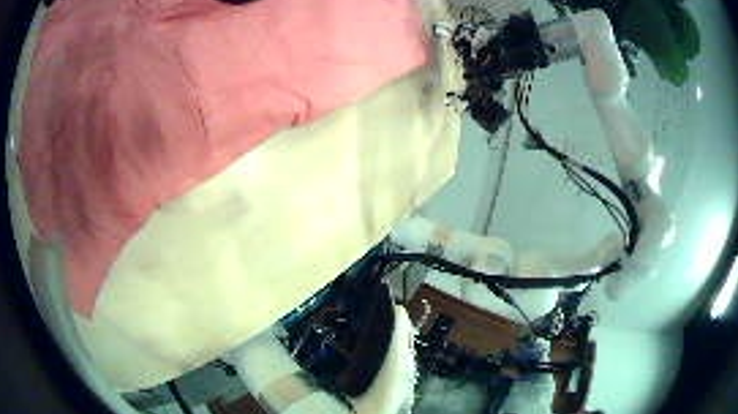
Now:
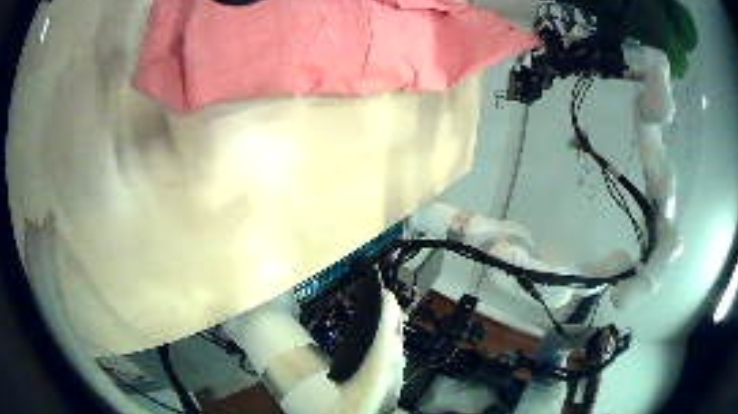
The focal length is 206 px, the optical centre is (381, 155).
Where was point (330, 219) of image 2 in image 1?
[302, 261]
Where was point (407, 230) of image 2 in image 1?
[387, 244]
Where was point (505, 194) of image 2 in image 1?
[491, 189]
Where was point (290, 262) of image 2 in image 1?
[269, 304]
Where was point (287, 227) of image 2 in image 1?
[260, 277]
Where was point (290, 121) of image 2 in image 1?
[242, 187]
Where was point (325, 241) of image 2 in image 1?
[300, 279]
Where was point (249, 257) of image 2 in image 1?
[231, 307]
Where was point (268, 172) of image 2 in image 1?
[231, 238]
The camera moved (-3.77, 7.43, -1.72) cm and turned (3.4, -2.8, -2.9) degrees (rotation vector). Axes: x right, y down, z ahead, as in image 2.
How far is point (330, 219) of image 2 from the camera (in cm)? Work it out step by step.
Same point in image 1: (302, 261)
Lens distortion: too large to triangulate
Depth ≈ 28.4 cm
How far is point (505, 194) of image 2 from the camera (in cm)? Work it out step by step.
Same point in image 1: (491, 189)
Lens distortion: too large to triangulate
Depth ≈ 114.2 cm
